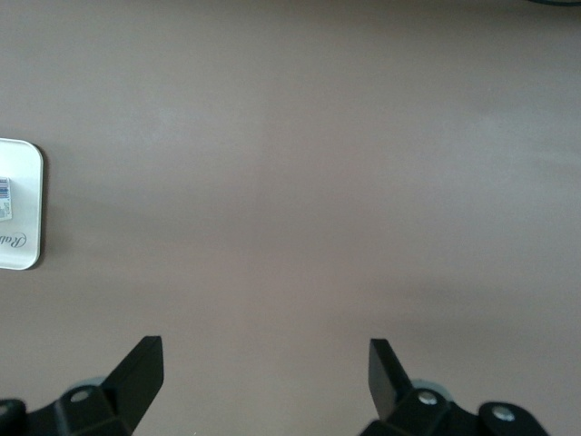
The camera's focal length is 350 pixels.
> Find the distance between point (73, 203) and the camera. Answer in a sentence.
Point (73, 203) has a depth from the camera of 601 millimeters.
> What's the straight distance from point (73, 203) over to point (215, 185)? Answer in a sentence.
The segment joining point (73, 203) and point (215, 185) has a length of 249 millimeters.
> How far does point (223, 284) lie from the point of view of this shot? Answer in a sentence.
The camera's distance to point (223, 284) comes out to 610 millimeters.
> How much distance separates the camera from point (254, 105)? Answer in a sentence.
The distance between the lens and point (254, 105) is 578 millimeters.
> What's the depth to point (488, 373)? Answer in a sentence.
The z-distance from the camera to point (488, 373) is 616 millimeters.
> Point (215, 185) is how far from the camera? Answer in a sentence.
The estimated depth of point (215, 185) from the camera is 593 millimeters.
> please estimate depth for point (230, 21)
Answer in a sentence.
Point (230, 21) has a depth from the camera of 566 millimeters.
